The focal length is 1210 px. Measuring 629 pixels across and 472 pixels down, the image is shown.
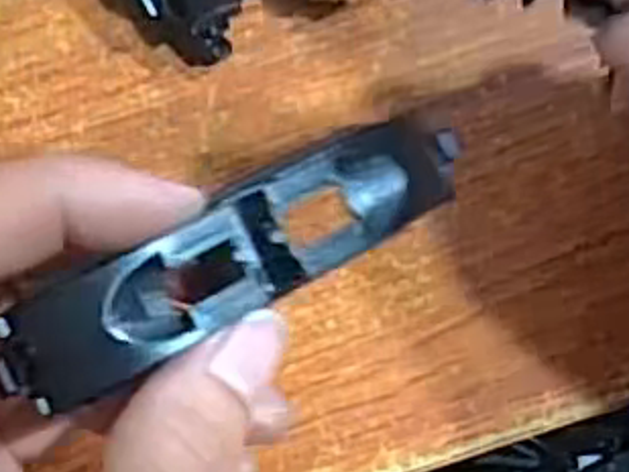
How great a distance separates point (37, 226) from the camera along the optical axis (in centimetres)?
15.4

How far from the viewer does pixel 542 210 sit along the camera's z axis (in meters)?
0.228

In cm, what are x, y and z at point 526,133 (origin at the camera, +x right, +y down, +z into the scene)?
(4.0, -1.9, 23.0)

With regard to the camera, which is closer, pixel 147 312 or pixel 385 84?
pixel 147 312

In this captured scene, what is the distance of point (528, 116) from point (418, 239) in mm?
31

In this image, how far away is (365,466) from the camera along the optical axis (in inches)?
8.70

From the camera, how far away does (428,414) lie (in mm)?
222

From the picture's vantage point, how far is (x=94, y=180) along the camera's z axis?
158mm

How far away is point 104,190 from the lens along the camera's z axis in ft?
0.520

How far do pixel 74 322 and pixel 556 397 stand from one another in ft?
0.328

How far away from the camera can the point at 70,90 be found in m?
0.233

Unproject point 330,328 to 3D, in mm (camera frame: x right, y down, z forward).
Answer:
(3, 17, 225)

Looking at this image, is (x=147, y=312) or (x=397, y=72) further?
(x=397, y=72)

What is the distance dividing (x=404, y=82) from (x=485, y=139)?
19mm

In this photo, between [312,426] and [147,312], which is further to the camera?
[312,426]

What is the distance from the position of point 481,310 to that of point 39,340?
0.093m

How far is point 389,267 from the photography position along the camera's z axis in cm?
22.7

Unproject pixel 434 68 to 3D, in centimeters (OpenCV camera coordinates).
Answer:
(2.3, -3.2, 23.3)

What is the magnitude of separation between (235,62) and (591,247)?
0.247 ft

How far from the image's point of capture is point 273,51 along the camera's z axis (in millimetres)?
233
